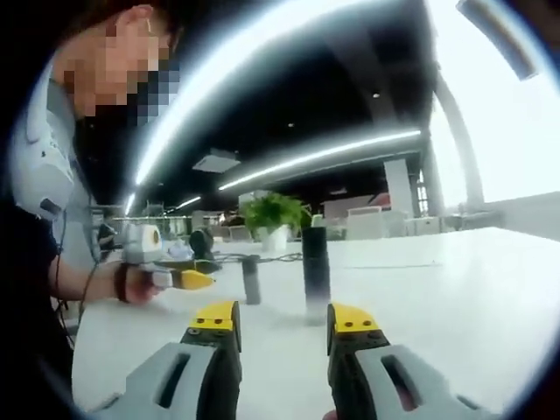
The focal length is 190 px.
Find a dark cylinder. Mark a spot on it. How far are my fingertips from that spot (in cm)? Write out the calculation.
Where the fingertips would meet: at (304, 291), depth: about 12.8 cm
Dark cylinder: at (313, 236), depth: about 20.7 cm
Forward = object depth - fingertip depth = 20.7 - 12.8 = 7.9 cm
Right of the fingertips: about 1.6 cm
Down from the fingertips: about -3.2 cm
Distance = sqrt(forward^2 + right^2 + down^2) = sqrt(7.9^2 + 1.6^2 + (-3.2)^2) = 8.7 cm
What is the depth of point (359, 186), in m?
4.984
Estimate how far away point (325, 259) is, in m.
0.205
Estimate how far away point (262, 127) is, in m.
3.160
